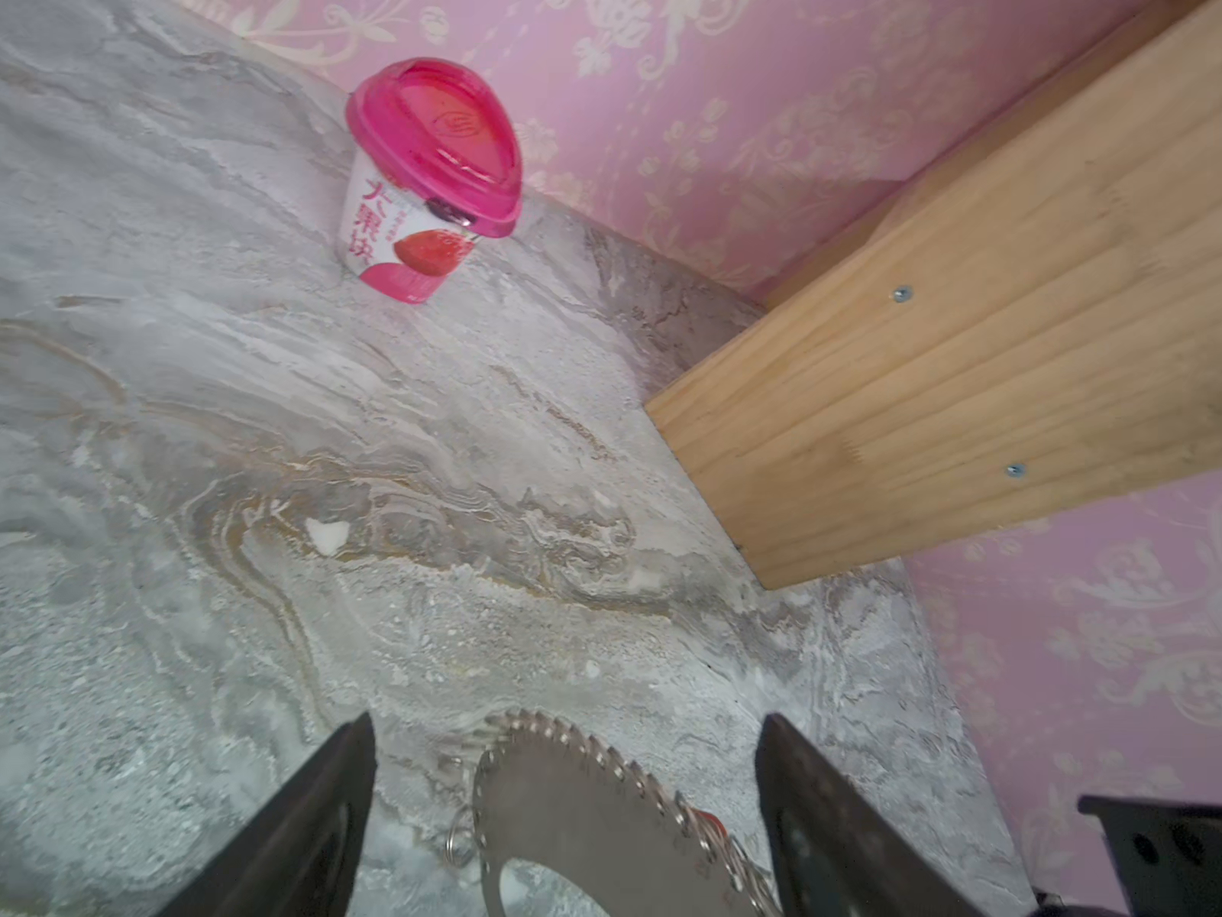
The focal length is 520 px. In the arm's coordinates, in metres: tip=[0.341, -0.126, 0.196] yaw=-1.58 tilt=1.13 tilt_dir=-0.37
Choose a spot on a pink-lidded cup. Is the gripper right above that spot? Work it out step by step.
Pink-lidded cup: at (436, 163)
Spot straight below the gripper: (302, 768)
Error right in the picture ≈ -0.022 m, after correcting for the viewing angle (in raw pixels, the point is right of the landing spot)
Error up in the picture ≈ 0.243 m
Picture right, in the arm's axes = (cos(yaw), sin(yaw)) = (cos(-1.58), sin(-1.58)) = (-0.009, -1.000)
Picture up, in the arm's axes = (-sin(yaw), cos(yaw)) = (1.000, -0.009)
Move = error right × picture right + error up × picture up = -0.022 × (-0.009, -1.000) + 0.243 × (1.000, -0.009) = (0.243, 0.020) m
Target = tip + move = (0.341, -0.126) + (0.243, 0.020) = (0.584, -0.106) m
Length of the move = √(0.243² + 0.020²) = 0.244 m
Lined up (within 0.02 m)? 0.244 ≥ 0.02, so no
